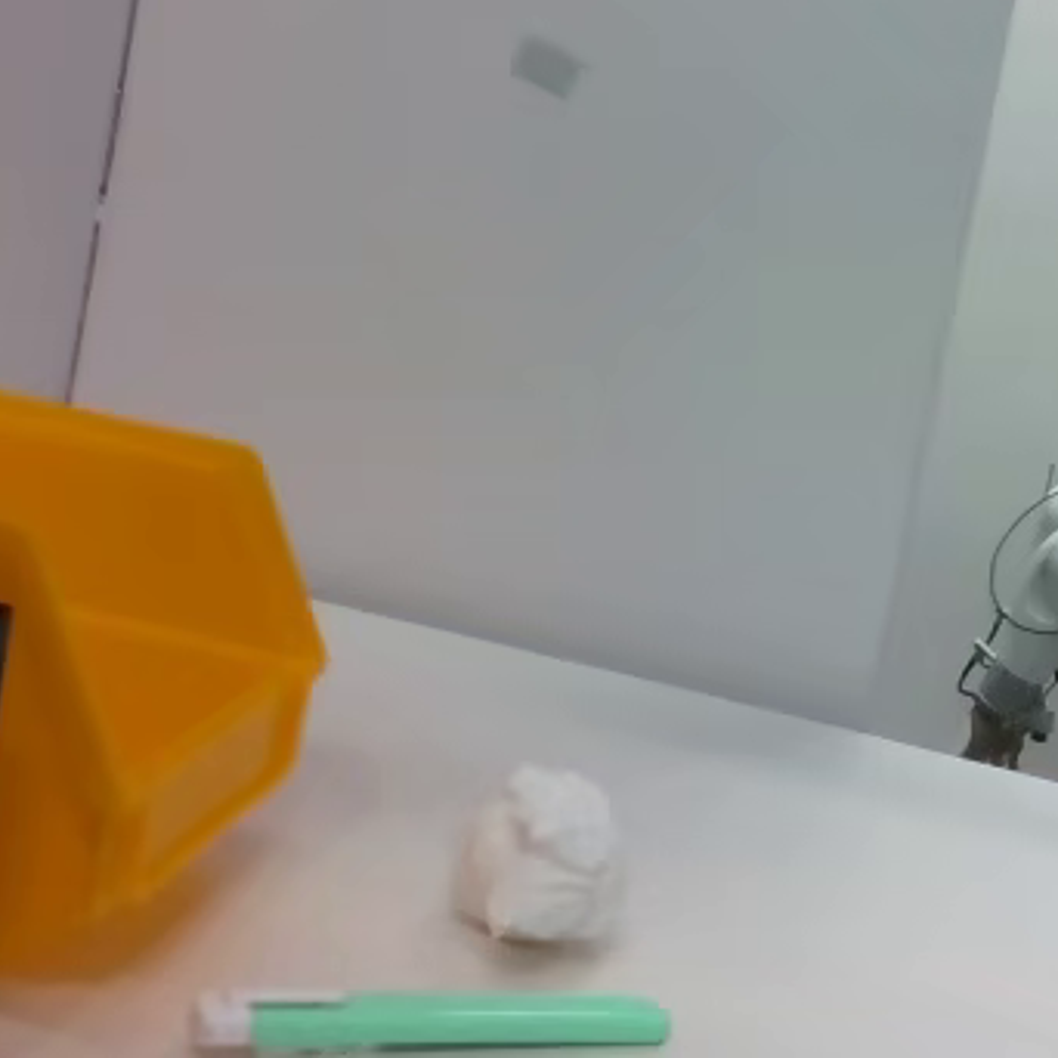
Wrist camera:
- the paper ball width, estimated: 45 mm.
- closer: the paper ball or the yellow bin: The yellow bin.
